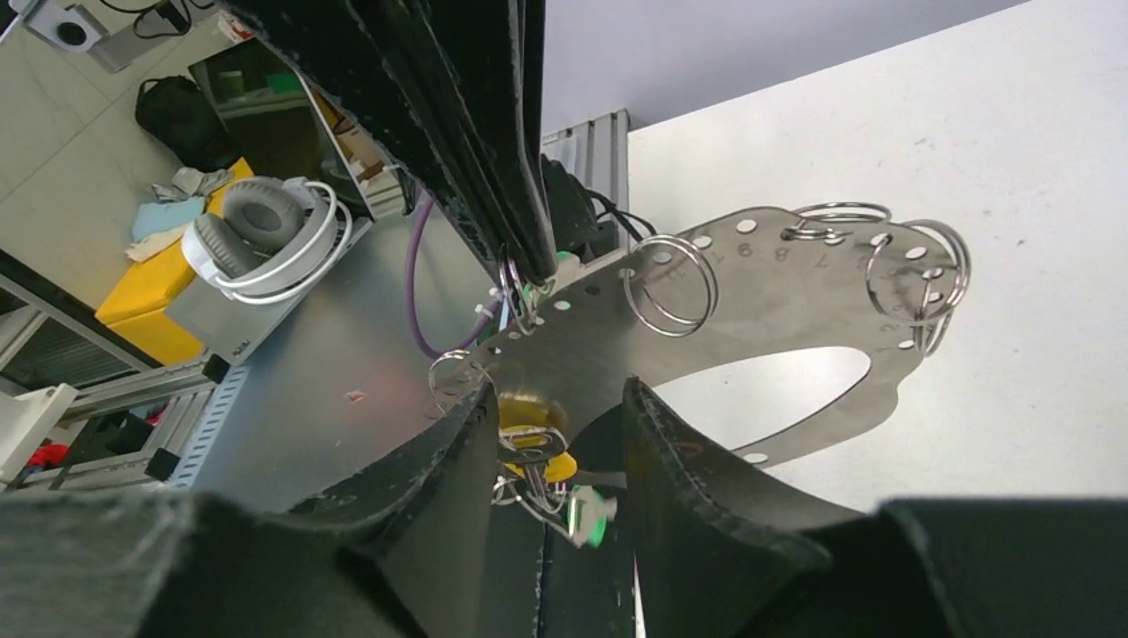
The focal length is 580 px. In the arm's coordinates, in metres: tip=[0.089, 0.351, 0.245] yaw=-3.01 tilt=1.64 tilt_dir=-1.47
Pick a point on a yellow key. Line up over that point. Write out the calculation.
Yellow key: at (532, 445)
Spot straight below the gripper: (560, 392)
Gap right in the picture ~ -0.022 m
Gap up in the picture ~ 0.005 m (measured parallel to the ground, though from here the point appears below the landing spot)
Picture right, in the arm's axes = (cos(yaw), sin(yaw)) = (cos(-3.01), sin(-3.01)) = (-0.991, -0.131)
Picture up, in the arm's axes = (-sin(yaw), cos(yaw)) = (0.131, -0.991)
Move = gap right * picture right + gap up * picture up = -0.022 * (-0.991, -0.131) + 0.005 * (0.131, -0.991) = (0.022, -0.002) m
Target = tip + move = (0.089, 0.351) + (0.022, -0.002) = (0.111, 0.349) m
Length of the move = sqrt(0.022**2 + (-0.002)**2) = 0.022 m
Already lined up (within 0.02 m)? 0.022 >= 0.02, so no
